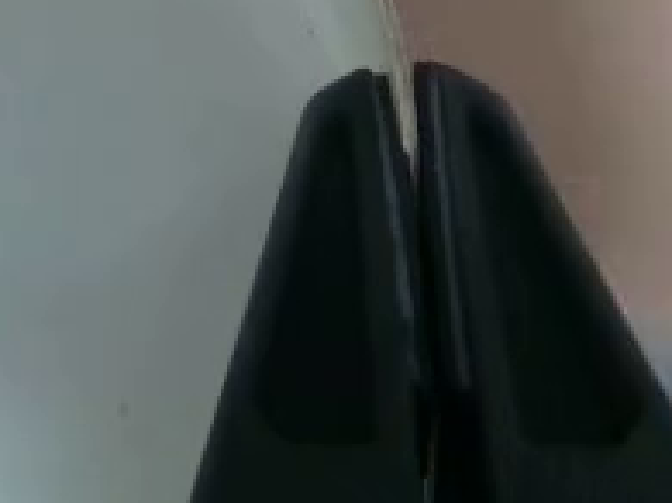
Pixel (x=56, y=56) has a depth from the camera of 16.0 centimetres.
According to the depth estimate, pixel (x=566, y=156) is 16.0 centimetres from the camera.
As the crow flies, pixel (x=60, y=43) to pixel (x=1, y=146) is 1.8 centimetres.
